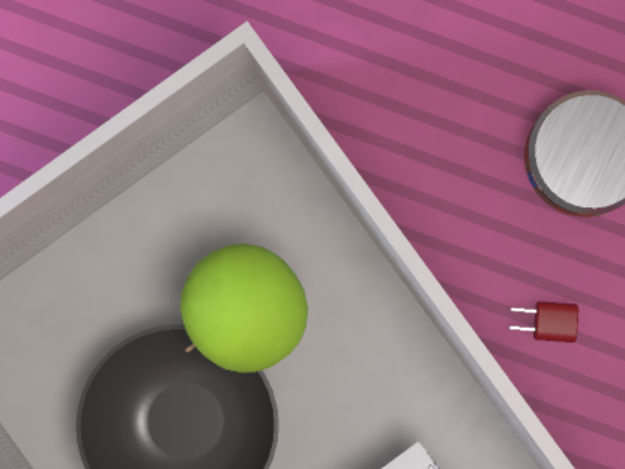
What's the depth of the can @ (x=588, y=154) in this frame? Answer in a sentence.
It's about 915 mm away.
Of pixel (x=370, y=202) and pixel (x=523, y=182), which has the smaller depth? Tell me briefly.
Pixel (x=370, y=202), it seems.
What's the z-distance of the plug @ (x=553, y=322) from the camera? Tell me briefly.
Depth: 927 mm.
